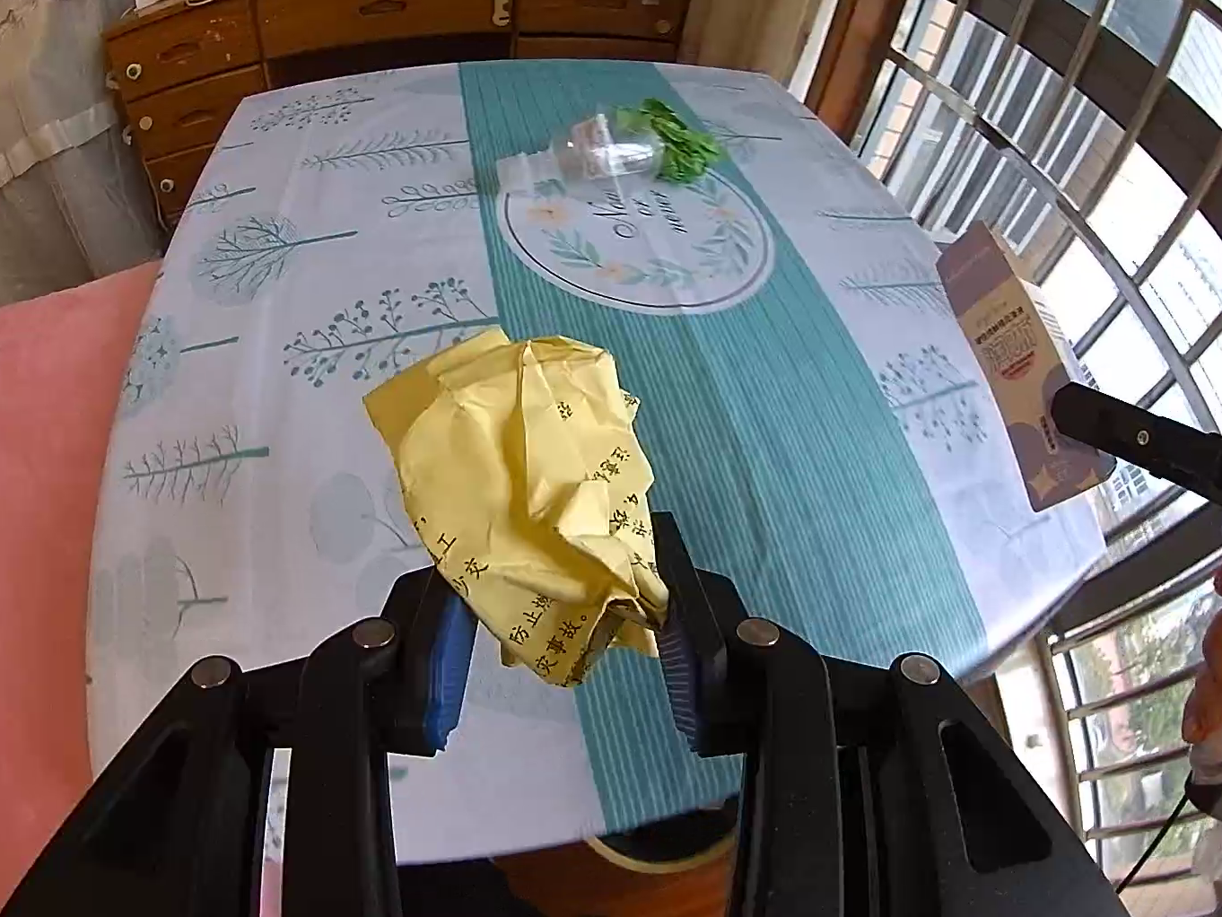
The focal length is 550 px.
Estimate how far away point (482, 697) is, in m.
0.202
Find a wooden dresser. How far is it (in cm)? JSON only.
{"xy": [394, 13], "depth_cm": 81.2}
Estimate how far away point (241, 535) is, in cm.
22.9
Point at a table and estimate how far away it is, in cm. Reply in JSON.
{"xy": [322, 211], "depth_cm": 36.7}
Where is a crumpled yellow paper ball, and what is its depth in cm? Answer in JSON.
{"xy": [528, 489], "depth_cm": 9.3}
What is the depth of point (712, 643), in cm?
7.5
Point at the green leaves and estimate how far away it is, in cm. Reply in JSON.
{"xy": [672, 139], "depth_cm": 38.9}
